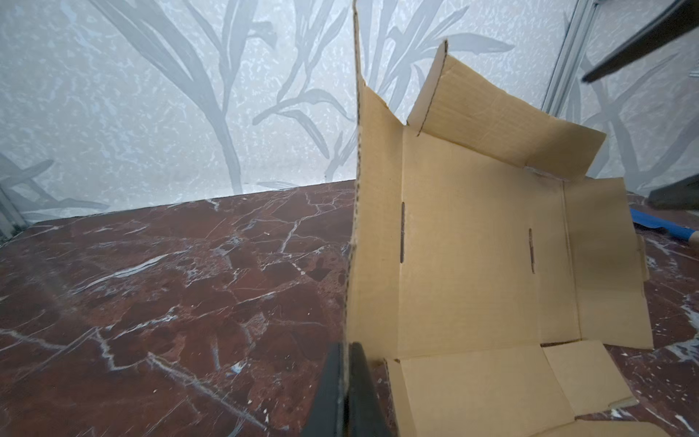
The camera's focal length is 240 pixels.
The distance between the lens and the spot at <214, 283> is 0.31 m.
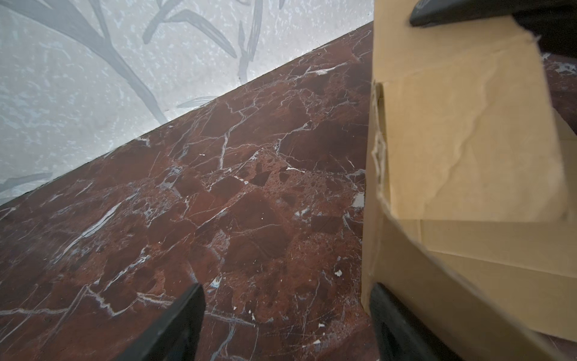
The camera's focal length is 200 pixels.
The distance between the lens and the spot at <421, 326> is 0.07 m.
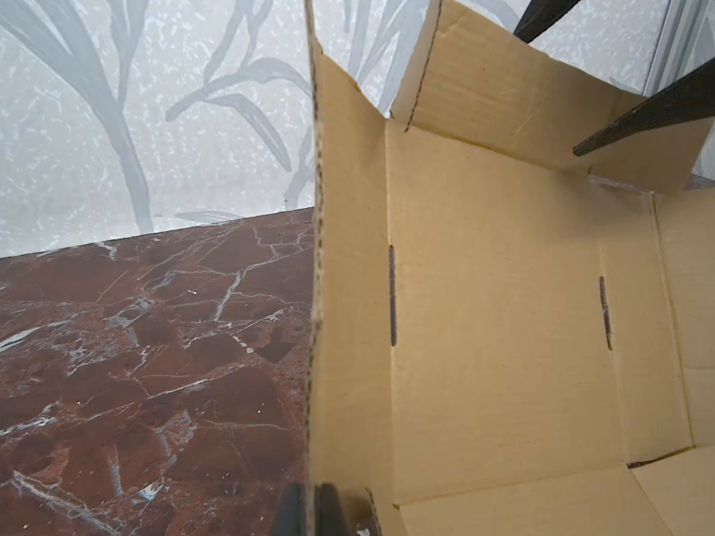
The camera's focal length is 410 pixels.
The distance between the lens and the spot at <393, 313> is 0.18 m.
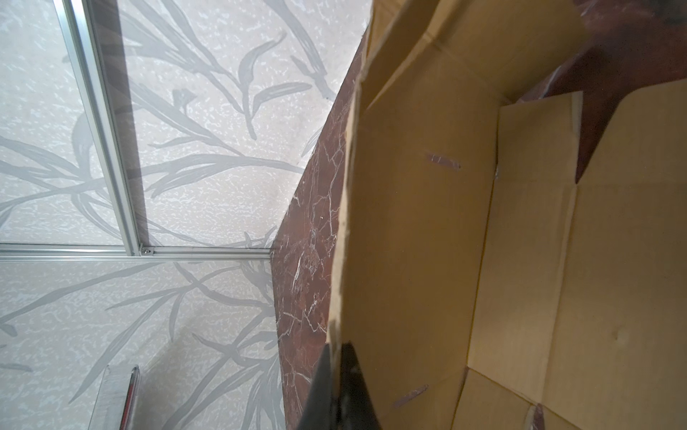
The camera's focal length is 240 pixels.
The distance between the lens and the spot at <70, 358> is 0.57 m.
